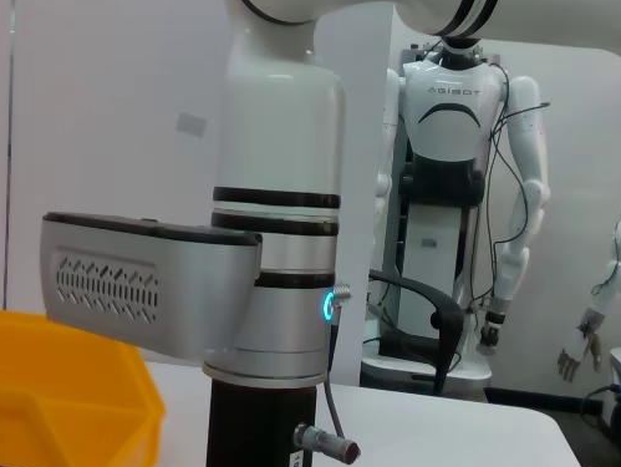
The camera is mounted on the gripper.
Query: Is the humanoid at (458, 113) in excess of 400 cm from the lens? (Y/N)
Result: N
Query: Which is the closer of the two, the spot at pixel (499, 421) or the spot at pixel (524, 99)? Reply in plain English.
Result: In the depth comparison of the spot at pixel (499, 421) and the spot at pixel (524, 99), the closer one is the spot at pixel (499, 421).
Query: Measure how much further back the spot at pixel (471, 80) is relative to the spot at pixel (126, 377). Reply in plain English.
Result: In this image, the spot at pixel (471, 80) is behind the spot at pixel (126, 377) by roughly 174 cm.
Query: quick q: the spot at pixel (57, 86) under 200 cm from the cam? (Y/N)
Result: Y
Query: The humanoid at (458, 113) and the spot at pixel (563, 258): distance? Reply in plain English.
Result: As the crow flies, the humanoid at (458, 113) to the spot at pixel (563, 258) is 85 cm.
